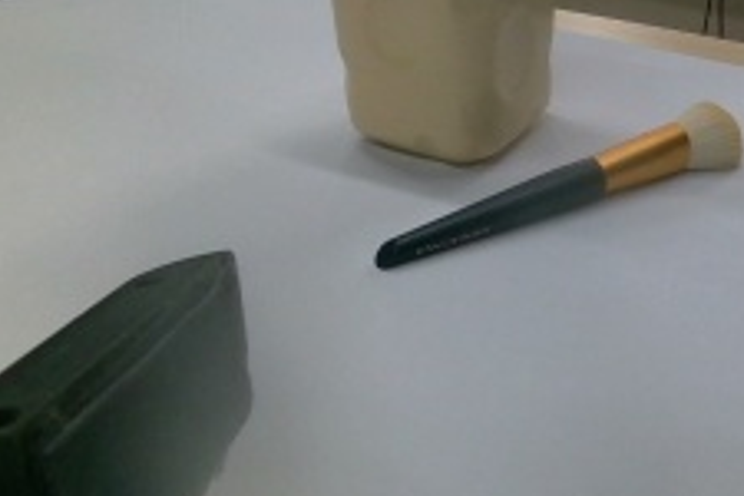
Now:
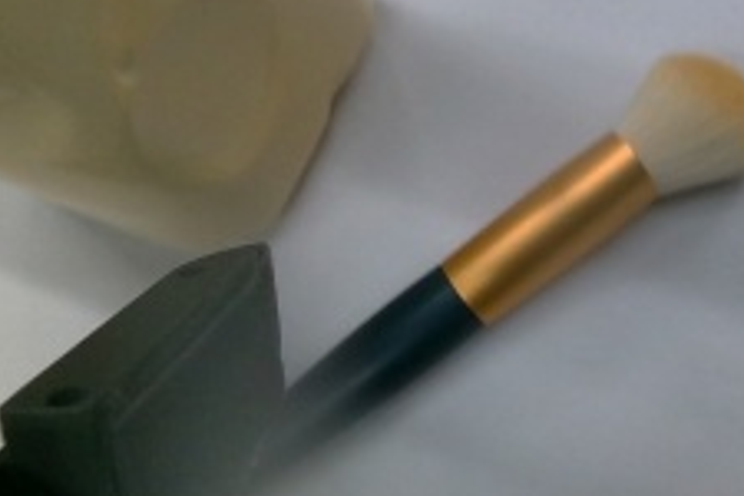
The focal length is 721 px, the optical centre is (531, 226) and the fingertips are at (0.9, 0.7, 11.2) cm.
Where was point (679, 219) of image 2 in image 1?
[701, 182]
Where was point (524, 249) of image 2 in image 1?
[635, 156]
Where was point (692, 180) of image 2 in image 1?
[705, 163]
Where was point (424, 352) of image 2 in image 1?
[570, 190]
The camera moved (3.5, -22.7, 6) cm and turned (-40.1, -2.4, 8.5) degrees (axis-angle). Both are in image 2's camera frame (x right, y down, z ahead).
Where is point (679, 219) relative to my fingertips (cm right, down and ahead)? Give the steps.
Match in image 1: (701, 182)
Lens distortion: small
Without the rotation = (701, 182) rotated by (40.1, 2.4, -8.5) degrees = (748, -510)
Parallax in y = -510 - 219 = -729 px
Pixels from centre = -510 - 226 = -736 px
Depth = (focal length * move down - pixels from centre * move ahead) / parallax = (721 * (-22.7) - (-736) * 6) / (-729) = (-16366.7 - (-4416)) / (-729) = -11950.7 / (-729) = 16.4 cm
Right of the camera = (x - centre x) * depth / focal length = (679 - 531) * 16.4 / 721 = 3.4 cm
Down from the camera = (y - centre y) * depth / focal length = (219 - 226) * 16.4 / 721 = -0.2 cm
From the fingertips = (right, down, depth) - fingertips = (3.4, -0.2, 16.4) - (0.9, 0.7, 11.2) = (2.5, -0.9, 5.2) cm
Between the fingers? no
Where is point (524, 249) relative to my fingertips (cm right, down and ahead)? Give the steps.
Match in image 1: (635, 156)
Lens distortion: small
Without the rotation = (635, 156) rotated by (40.1, 2.4, -8.5) degrees = (653, -543)
Parallax in y = -543 - 249 = -792 px
Pixels from centre = -543 - 226 = -769 px
Depth = (focal length * move down - pixels from centre * move ahead) / parallax = (721 * (-22.7) - (-769) * 6) / (-792) = (-16366.7 - (-4614)) / (-792) = -11752.7 / (-792) = 14.8 cm
Right of the camera = (x - centre x) * depth / focal length = (524 - 531) * 14.8 / 721 = -0.1 cm
Down from the camera = (y - centre y) * depth / focal length = (249 - 226) * 14.8 / 721 = 0.5 cm
From the fingertips = (right, down, depth) - fingertips = (-0.1, 0.5, 14.8) - (0.9, 0.7, 11.2) = (-1.0, -0.2, 3.6) cm
Between the fingers? no
